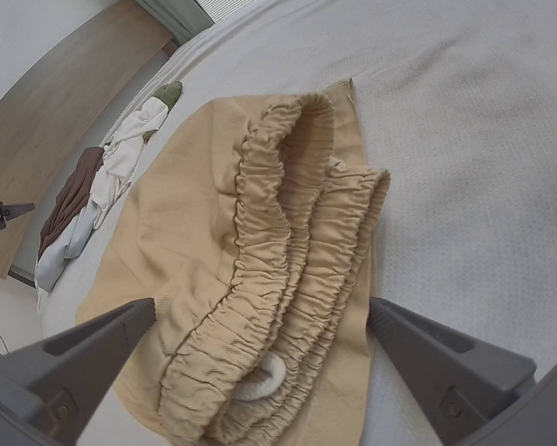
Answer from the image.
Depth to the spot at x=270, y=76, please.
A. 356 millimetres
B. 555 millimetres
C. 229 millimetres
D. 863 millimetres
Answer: C
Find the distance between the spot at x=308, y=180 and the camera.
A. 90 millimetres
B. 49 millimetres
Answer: A
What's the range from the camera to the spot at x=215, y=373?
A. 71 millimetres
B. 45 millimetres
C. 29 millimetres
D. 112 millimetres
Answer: A
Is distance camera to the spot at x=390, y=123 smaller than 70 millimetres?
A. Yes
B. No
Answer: B
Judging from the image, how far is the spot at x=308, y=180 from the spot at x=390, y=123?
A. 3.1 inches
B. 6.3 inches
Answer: A
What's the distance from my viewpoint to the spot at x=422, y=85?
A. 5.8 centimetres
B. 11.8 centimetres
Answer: B
